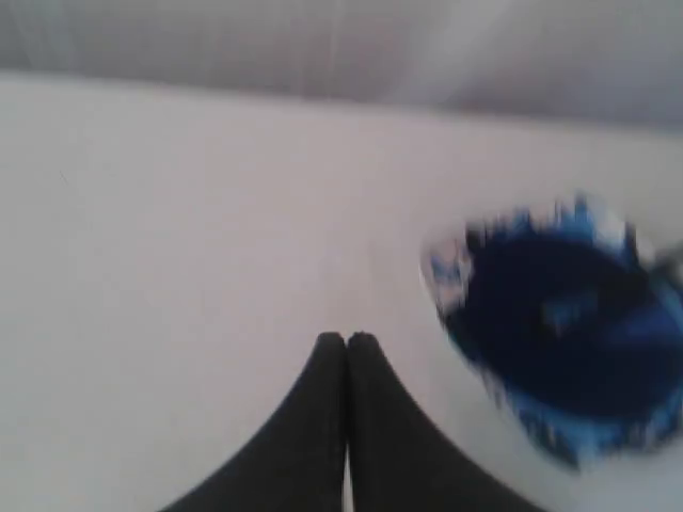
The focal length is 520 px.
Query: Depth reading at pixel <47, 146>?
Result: 0.469 m.
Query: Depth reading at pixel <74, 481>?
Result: 0.303 m.
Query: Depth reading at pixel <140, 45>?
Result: 0.556 m.
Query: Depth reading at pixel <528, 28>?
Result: 0.573 m.
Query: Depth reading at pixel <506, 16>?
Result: 0.558 m.
